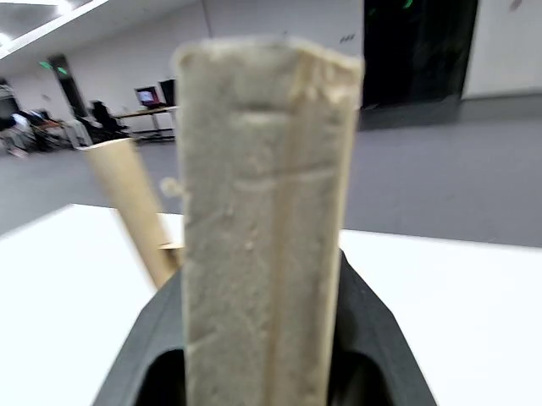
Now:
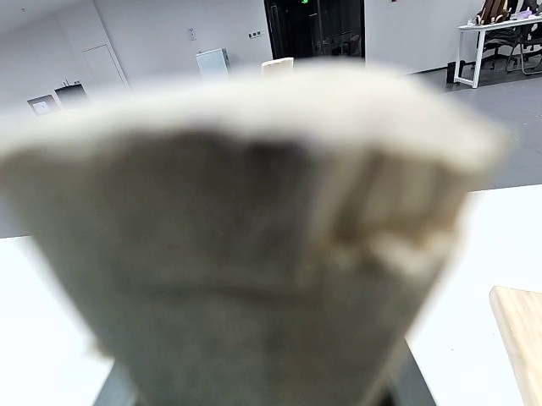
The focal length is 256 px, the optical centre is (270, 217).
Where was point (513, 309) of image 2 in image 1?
out of view
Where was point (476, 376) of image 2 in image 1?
out of view
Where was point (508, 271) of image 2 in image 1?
out of view
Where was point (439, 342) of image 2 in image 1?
out of view
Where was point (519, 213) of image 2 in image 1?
out of view
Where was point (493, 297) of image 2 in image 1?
out of view
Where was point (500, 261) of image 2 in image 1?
out of view
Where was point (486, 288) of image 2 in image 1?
out of view
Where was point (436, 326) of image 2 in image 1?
out of view
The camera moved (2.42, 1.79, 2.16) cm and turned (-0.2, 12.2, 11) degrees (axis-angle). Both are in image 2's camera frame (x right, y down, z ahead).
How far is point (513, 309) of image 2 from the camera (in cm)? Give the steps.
Same point in image 1: out of view, so can't triangulate
Estimated depth ≈ 21.4 cm
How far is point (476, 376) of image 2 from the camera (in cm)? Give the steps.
Same point in image 1: out of view, so can't triangulate
Estimated depth ≈ 18.3 cm
